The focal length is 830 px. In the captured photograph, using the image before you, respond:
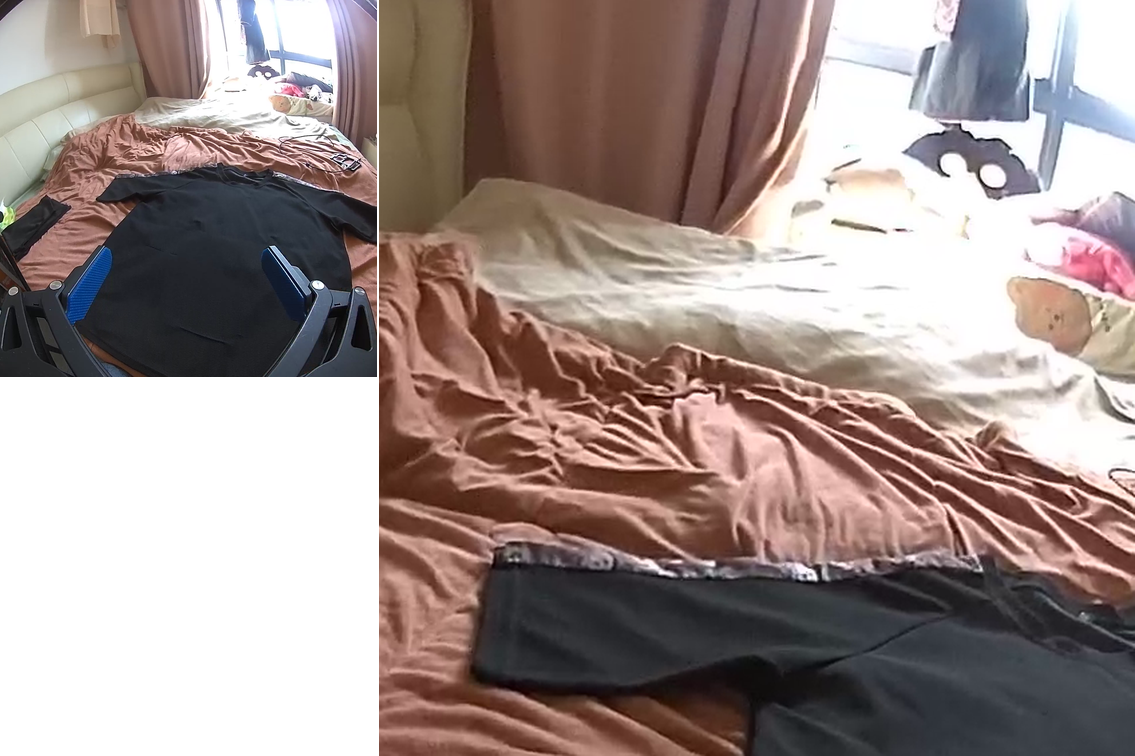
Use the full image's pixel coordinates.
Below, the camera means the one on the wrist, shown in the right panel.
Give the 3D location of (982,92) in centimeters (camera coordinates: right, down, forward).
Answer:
(56.4, -74.9, 193.9)

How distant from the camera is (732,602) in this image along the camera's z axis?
59.8cm

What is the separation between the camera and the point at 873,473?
0.848 m

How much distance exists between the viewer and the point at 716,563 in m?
0.657

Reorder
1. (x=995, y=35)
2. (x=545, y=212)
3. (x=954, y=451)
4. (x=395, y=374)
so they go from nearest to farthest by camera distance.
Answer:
(x=395, y=374) → (x=954, y=451) → (x=545, y=212) → (x=995, y=35)

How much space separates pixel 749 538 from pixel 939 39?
1698 mm

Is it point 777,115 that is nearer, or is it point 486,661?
point 486,661

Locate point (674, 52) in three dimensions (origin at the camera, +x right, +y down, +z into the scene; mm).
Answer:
(-149, -700, 1640)

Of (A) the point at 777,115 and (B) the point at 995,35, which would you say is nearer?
(A) the point at 777,115

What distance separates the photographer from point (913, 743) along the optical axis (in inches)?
18.27

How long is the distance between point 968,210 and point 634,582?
1632 millimetres

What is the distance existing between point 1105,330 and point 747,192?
83.3 centimetres

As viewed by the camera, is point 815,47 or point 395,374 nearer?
point 395,374

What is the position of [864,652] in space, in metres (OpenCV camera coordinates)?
(0.078, 0.191, 0.555)

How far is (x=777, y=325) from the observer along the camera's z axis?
1.148m

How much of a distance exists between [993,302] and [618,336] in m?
0.963

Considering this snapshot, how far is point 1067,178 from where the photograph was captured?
8.502 ft

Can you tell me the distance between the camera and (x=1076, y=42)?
250.8 centimetres

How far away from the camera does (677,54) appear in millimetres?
1639

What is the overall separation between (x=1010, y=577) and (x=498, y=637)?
1.459ft

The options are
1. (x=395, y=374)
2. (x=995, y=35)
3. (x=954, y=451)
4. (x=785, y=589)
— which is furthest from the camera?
(x=995, y=35)

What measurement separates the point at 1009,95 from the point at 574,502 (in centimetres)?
170.5

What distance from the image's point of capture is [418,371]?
0.836 meters
